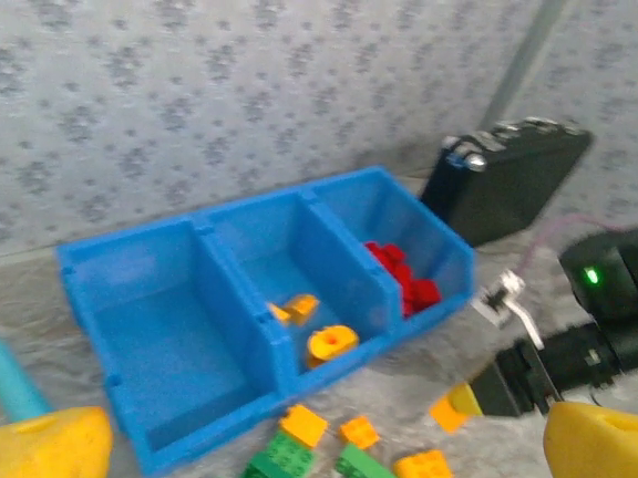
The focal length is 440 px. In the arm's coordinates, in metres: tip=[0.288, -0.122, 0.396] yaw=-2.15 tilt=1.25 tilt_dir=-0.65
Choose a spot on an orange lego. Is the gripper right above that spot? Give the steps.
Orange lego: pixel (302, 425)
Spot straight below the gripper: below the image
Gap right in the image ~ 0.047 m
Gap up in the image ~ 0.165 m
Image right, in the arm's axes = (cos(yaw), sin(yaw)) = (cos(-2.15), sin(-2.15)) = (-0.547, -0.837)
Image up, in the arm's axes = (-sin(yaw), cos(yaw)) = (0.837, -0.547)
Move = gap right * image right + gap up * image up = 0.047 * (-0.547, -0.837) + 0.165 * (0.837, -0.547) = (0.112, -0.130) m
Goal = tip + move = (0.288, -0.122) + (0.112, -0.130) = (0.400, -0.252) m
Length of the move = sqrt(0.112**2 + (-0.130)**2) = 0.172 m
Lined up (within 0.02 m)? 0.172 >= 0.02, so no
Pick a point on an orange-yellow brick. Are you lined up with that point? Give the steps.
Orange-yellow brick: pixel (420, 470)
Spot straight below the gripper: below the image
Gap right in the image ~ 0.177 m
Gap up in the image ~ 0.134 m
Image right, in the arm's axes = (cos(yaw), sin(yaw)) = (cos(-2.15), sin(-2.15)) = (-0.547, -0.837)
Image up, in the arm's axes = (-sin(yaw), cos(yaw)) = (0.837, -0.547)
Move = gap right * image right + gap up * image up = 0.177 * (-0.547, -0.837) + 0.134 * (0.837, -0.547) = (0.015, -0.221) m
Goal = tip + move = (0.288, -0.122) + (0.015, -0.221) = (0.303, -0.343) m
Length of the move = sqrt(0.015**2 + (-0.221)**2) = 0.222 m
Lined up (within 0.02 m)? 0.222 >= 0.02, so no
